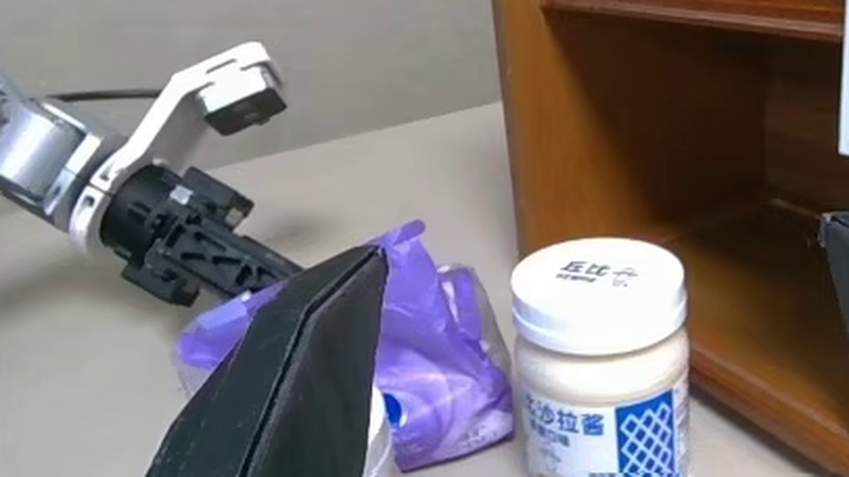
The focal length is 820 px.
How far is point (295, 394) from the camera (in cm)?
7.7
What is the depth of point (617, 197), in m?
0.45
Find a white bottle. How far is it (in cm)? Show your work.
Position in the image: (599, 302)
Edge pixels: (518, 396), (687, 391)
Apparent size = √((687 - 518)² + (396 - 391)²) = 169 px
Physical size ≈ 5.3 cm
Depth = focal length · physical size / apparent size = 820 · 5.3 / 169 = 25.7 cm
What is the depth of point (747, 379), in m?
0.31
